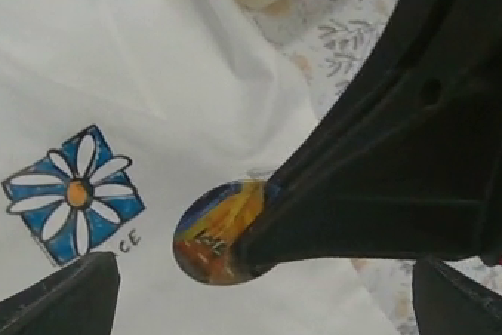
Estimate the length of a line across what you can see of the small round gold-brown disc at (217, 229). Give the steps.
True size ~ 3.6 cm
Edges: (209, 284), (224, 184)
Size in pixels = sqrt((224 - 209)**2 + (284 - 184)**2) = 101 px
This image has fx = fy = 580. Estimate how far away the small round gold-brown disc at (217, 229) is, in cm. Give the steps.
Depth = focal length * true size / size in pixels = 580 * 3.6 / 101 = 20.7 cm
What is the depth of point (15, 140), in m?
0.385
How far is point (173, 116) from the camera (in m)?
0.444
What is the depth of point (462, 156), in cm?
18.9
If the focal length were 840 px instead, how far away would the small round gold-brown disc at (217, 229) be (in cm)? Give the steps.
Depth = focal length * true size / size in pixels = 840 * 3.6 / 101 = 29.9 cm
